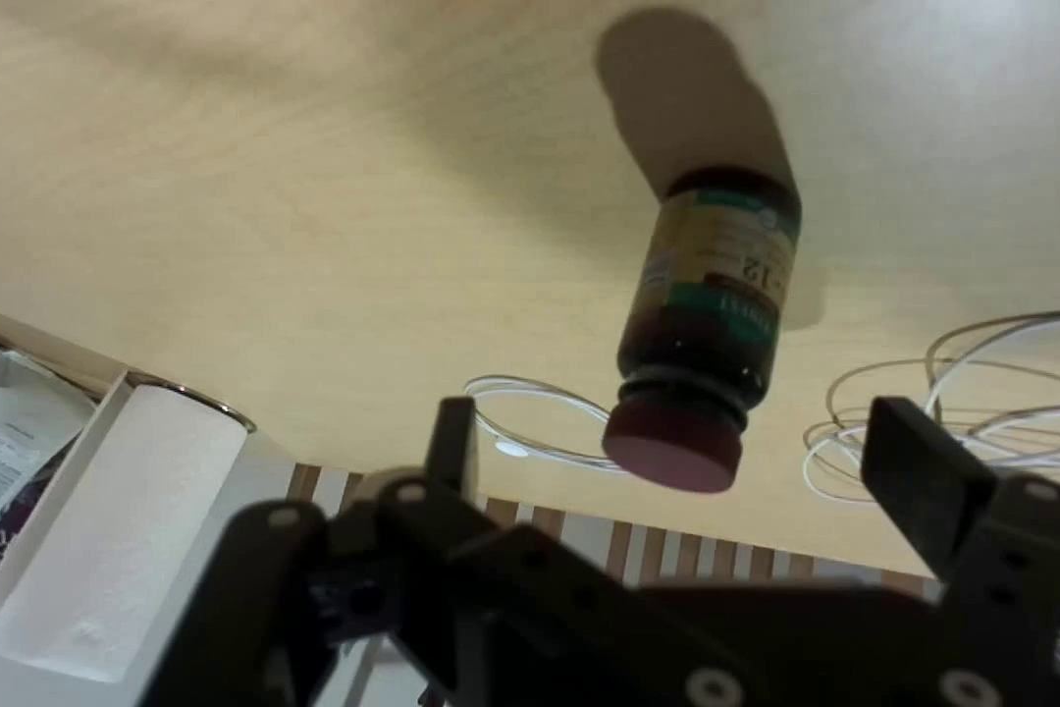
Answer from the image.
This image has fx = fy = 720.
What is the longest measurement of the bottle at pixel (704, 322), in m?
0.11 m.
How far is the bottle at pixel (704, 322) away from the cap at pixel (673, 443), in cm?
4 cm.
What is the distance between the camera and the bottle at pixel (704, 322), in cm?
21 cm.
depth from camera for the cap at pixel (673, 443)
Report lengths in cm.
20 cm.
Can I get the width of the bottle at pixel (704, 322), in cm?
4 cm.
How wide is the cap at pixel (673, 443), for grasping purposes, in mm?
39 mm.
